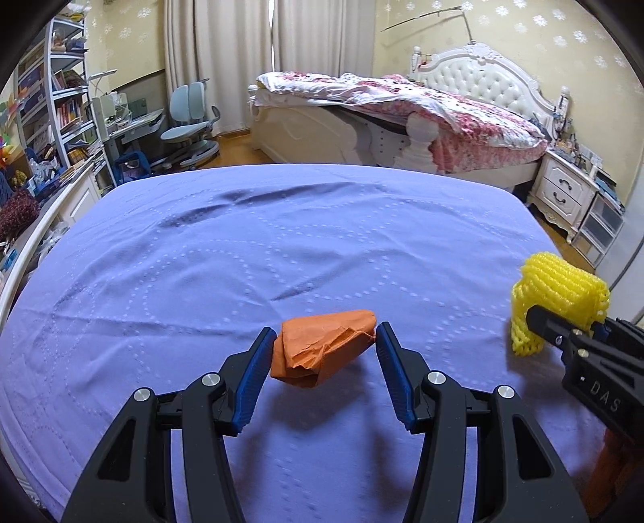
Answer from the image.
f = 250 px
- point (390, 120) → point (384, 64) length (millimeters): 3019
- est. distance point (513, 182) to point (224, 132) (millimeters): 2766
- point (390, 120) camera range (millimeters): 607
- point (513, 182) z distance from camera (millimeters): 1156
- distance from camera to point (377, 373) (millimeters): 136
